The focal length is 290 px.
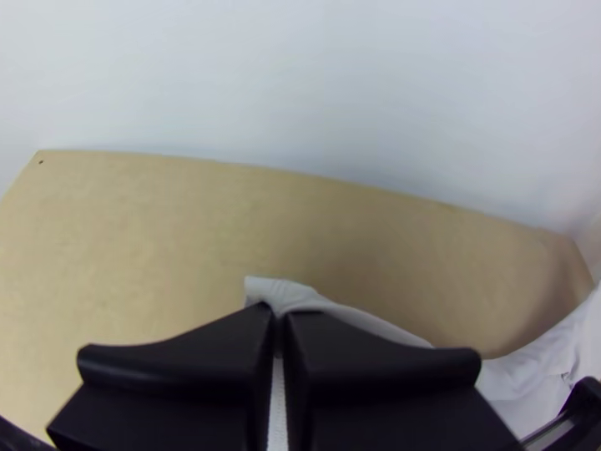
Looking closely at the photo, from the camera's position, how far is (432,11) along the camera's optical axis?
21.5 cm

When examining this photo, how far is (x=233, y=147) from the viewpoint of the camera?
0.324 metres

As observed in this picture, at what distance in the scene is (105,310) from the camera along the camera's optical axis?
0.175 m

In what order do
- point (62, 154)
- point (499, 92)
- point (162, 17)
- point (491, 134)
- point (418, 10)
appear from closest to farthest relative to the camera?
point (162, 17), point (418, 10), point (62, 154), point (499, 92), point (491, 134)

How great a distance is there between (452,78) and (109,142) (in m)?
0.419

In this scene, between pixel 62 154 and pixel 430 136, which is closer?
pixel 62 154

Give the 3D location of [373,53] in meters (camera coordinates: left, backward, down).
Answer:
(-0.079, -0.254, -0.178)

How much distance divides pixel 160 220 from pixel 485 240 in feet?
1.418

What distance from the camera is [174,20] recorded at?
199 millimetres

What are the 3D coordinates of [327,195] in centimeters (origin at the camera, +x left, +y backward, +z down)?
(-3.1, -32.9, -3.5)

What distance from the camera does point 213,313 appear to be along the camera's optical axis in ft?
0.666

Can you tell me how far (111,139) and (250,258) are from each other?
227 millimetres

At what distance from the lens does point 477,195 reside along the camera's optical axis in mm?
442

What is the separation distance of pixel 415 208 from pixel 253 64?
26.6 cm

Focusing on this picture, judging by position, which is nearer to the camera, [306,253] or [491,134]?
[306,253]

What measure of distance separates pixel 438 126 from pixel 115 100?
391 mm

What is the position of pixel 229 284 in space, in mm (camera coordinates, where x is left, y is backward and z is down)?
(57, -224, 47)

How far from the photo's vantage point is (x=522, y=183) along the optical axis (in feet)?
1.417

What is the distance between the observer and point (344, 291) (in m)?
0.250

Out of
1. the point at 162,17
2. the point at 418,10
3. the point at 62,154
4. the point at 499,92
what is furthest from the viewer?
the point at 499,92

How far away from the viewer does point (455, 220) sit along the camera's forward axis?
14.95 inches

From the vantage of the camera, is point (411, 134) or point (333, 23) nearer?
point (333, 23)

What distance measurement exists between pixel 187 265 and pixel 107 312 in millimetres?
78
